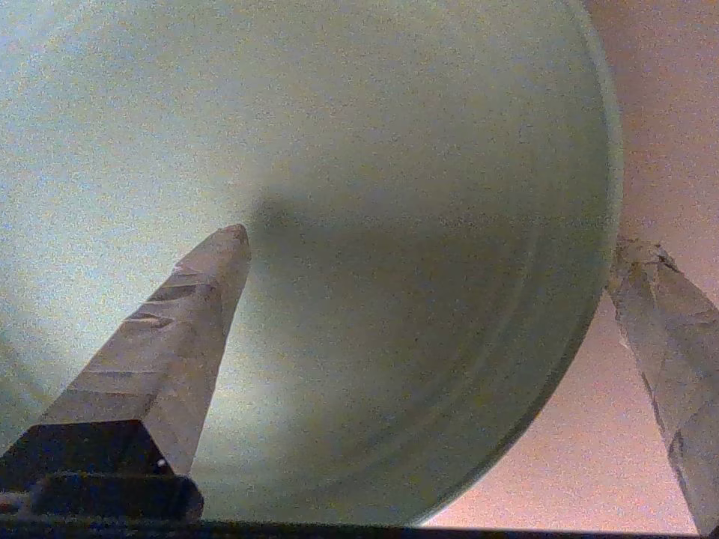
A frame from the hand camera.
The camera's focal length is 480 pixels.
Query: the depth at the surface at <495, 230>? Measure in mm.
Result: 132 mm
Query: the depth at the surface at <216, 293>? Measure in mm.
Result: 102 mm
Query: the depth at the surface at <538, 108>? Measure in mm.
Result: 128 mm
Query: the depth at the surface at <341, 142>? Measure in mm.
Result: 143 mm
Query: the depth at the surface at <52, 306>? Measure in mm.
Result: 145 mm
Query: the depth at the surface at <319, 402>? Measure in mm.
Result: 131 mm
